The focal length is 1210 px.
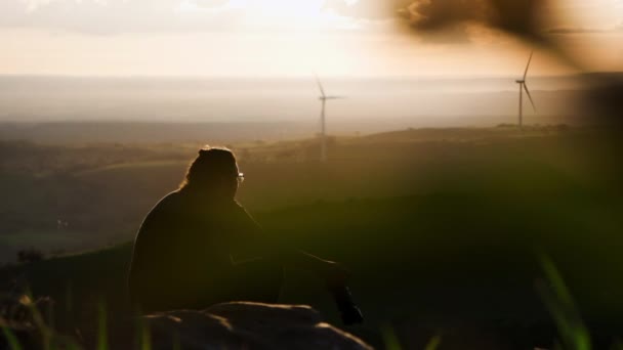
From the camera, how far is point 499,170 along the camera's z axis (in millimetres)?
43719

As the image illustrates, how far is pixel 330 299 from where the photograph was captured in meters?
21.0

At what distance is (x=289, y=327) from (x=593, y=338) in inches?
331

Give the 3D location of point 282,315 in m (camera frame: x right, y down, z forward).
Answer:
(-0.15, 0.71, 6.07)

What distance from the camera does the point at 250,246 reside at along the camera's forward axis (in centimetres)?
870

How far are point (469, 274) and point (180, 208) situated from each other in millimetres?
13438

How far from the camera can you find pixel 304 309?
6.20 metres

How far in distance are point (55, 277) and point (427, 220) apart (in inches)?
382

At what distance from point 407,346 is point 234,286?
4264 mm

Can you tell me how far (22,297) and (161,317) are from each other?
761mm

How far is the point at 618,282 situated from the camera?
19.9 meters

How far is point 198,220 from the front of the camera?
862 cm

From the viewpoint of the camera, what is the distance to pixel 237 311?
20.2 ft

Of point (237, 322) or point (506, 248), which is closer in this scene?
point (237, 322)

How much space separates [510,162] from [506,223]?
23.5m

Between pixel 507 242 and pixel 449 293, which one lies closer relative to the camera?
pixel 449 293

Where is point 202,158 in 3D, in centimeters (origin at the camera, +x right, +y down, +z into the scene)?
(-80, -12, 883)

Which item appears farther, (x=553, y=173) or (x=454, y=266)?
(x=553, y=173)

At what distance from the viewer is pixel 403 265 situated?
23.4m

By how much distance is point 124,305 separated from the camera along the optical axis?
69.1ft

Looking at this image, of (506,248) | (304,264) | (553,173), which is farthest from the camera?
(553,173)

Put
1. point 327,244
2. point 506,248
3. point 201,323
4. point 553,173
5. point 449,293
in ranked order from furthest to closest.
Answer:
point 553,173 → point 327,244 → point 506,248 → point 449,293 → point 201,323

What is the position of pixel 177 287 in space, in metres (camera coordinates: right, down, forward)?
(-0.92, 0.77, 8.27)
